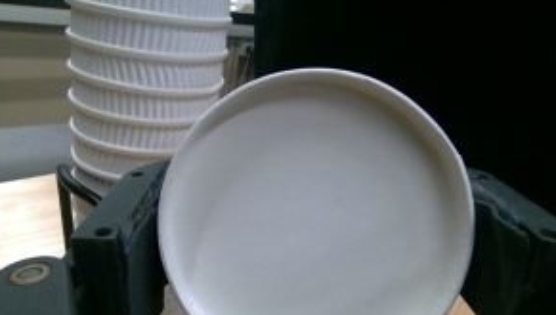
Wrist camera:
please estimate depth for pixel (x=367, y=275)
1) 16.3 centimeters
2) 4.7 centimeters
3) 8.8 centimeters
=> 3
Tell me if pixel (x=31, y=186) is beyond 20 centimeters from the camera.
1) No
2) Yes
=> 2
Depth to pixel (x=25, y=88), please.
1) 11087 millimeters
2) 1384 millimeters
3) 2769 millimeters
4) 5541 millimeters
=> 2
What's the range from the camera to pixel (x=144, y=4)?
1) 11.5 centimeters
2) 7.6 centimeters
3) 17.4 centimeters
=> 3
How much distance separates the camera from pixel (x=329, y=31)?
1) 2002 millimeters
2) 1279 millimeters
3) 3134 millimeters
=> 2
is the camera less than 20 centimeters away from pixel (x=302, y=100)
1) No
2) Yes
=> 2
